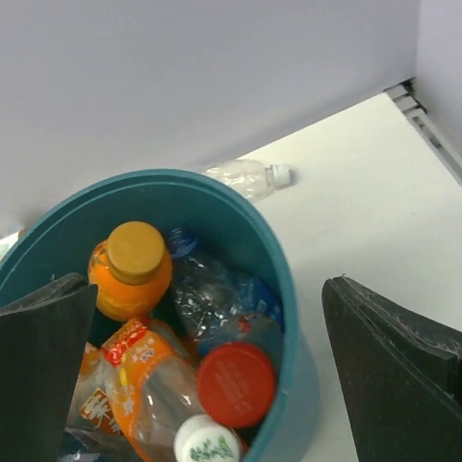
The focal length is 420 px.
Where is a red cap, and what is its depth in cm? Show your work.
Pixel: (237, 372)
Opposite edges: (236, 343), (236, 427)
Size in the image = 427 - 343 = 84 px
Real size ~ 4.0 cm
Distance = focal length * real size / size in the image = 420 * 4.0 / 84 = 20.0 cm
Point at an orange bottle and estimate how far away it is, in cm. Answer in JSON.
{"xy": [129, 264], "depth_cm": 27.5}
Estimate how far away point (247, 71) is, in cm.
55.5
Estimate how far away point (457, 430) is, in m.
0.069
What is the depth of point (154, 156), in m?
0.633
